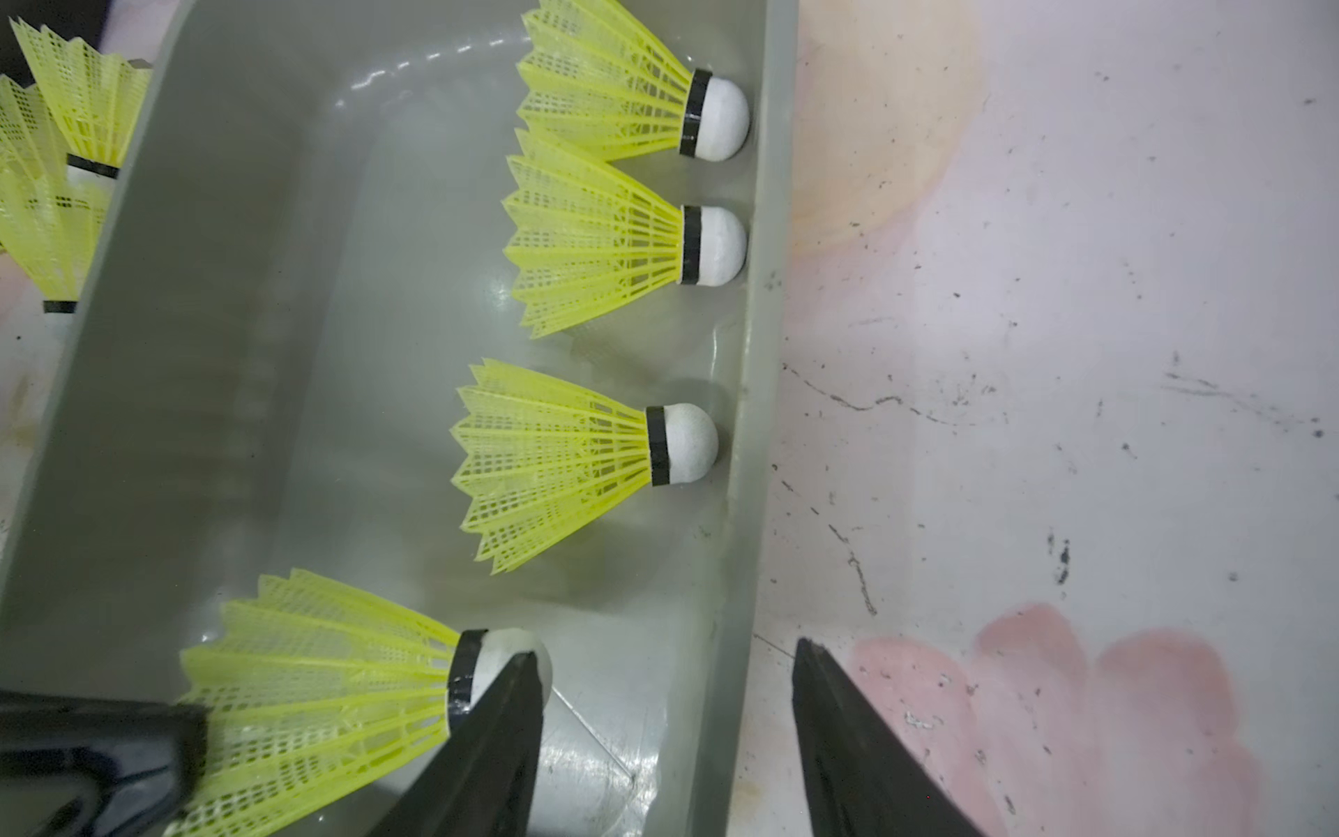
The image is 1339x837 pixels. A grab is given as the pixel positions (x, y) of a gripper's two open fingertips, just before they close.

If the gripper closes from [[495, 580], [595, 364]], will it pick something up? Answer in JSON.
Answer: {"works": true}

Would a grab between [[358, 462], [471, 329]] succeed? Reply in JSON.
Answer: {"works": false, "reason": "misses"}

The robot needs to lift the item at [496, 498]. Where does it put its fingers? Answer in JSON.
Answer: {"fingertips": [[536, 349], [605, 553]]}

